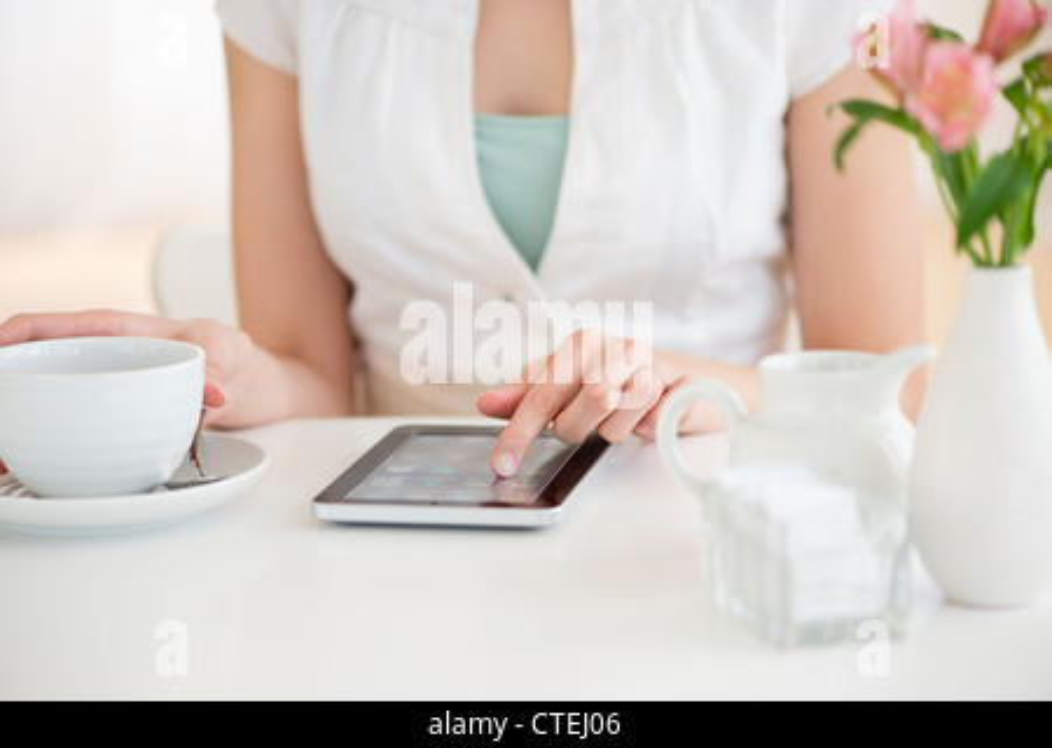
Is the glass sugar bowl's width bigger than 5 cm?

Yes.

